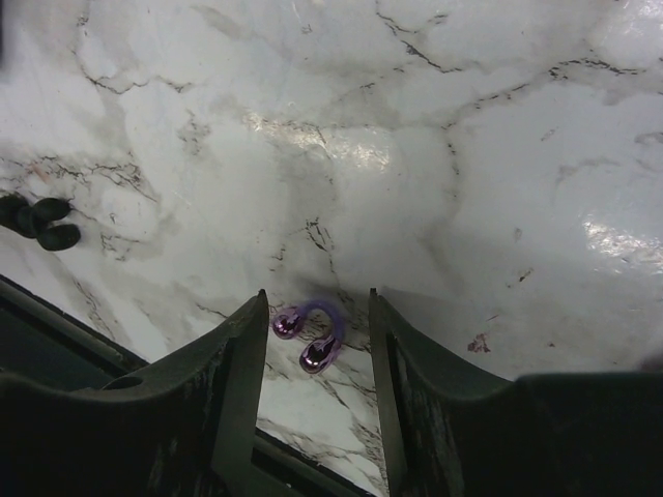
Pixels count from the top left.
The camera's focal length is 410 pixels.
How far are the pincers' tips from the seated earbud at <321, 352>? Around 0.021 meters.
